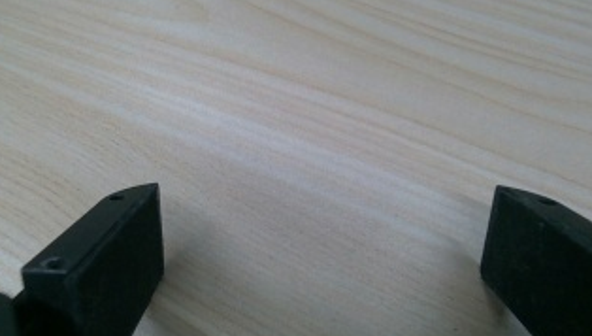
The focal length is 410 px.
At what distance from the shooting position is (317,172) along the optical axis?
0.119 m

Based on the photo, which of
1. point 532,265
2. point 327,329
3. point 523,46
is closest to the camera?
point 532,265

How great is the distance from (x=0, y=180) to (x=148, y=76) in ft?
0.175

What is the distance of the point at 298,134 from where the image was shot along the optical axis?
12.5 centimetres

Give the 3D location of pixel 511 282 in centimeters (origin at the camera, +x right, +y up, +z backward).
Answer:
(4.2, -2.2, -8.0)

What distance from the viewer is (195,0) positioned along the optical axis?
152 mm

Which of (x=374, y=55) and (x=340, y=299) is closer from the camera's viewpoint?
(x=340, y=299)

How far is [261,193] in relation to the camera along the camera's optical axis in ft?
0.379

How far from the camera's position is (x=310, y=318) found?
100mm

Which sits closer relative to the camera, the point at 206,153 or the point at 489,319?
the point at 489,319

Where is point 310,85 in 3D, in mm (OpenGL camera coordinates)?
(4, 27, -134)

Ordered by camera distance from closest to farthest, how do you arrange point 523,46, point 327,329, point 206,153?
1. point 327,329
2. point 206,153
3. point 523,46

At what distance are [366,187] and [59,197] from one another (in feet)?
0.286

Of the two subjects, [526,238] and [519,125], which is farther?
[519,125]

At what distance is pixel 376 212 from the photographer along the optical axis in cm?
11.4

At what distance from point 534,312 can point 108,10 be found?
6.26 inches

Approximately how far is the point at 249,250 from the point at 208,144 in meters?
0.035

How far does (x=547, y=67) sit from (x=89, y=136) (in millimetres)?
150

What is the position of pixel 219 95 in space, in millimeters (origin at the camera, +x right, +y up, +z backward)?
(-25, 23, -131)

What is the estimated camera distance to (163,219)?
0.111 meters

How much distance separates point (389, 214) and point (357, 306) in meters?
0.027

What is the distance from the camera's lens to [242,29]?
0.146 metres

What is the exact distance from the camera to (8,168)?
11.7 cm
